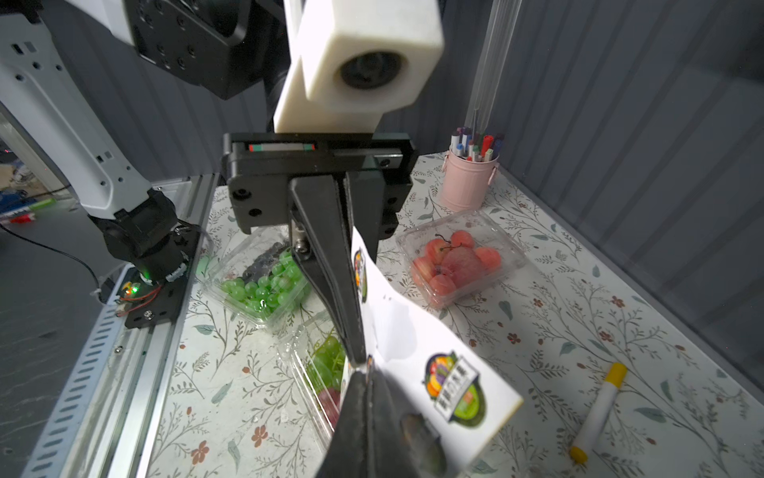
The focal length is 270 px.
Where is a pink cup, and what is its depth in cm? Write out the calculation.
Position in the image: (468, 178)
Edges: (443, 180), (488, 185)
Span in pixels = sqrt((488 - 443)^2 + (185 - 180)^2) = 45 px
True span ≈ 8.8 cm
Depth = focal length * true span / span in pixels = 270 * 8.8 / 45 = 52.8 cm
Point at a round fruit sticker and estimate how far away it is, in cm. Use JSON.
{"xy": [359, 266], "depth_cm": 11.1}
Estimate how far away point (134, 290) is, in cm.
42.4
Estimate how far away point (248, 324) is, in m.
0.403
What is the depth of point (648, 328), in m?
0.393
